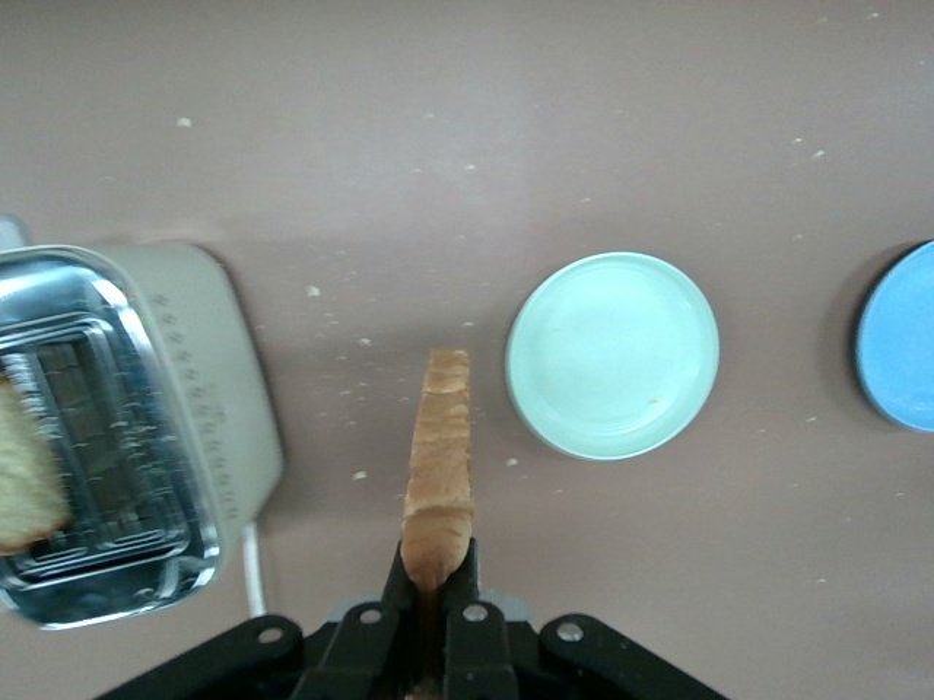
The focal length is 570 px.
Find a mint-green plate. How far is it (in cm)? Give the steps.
Pixel: (615, 343)
Endpoints: (507, 355), (717, 355)
Span in pixels = 717 - 507 = 210 px
True span: about 20.2 cm
Distance = focal length * true span / span in pixels = 570 * 20.2 / 210 = 54.8 cm
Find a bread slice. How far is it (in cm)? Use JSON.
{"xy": [440, 502], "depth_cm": 14.0}
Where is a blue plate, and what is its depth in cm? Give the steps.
Pixel: (896, 324)
Endpoints: (894, 267), (894, 420)
Span in pixels = 420 - 267 = 153 px
True span: about 15.3 cm
Distance = focal length * true span / span in pixels = 570 * 15.3 / 153 = 57.0 cm
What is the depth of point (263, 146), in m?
0.489
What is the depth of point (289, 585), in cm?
58.0
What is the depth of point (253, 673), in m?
0.100
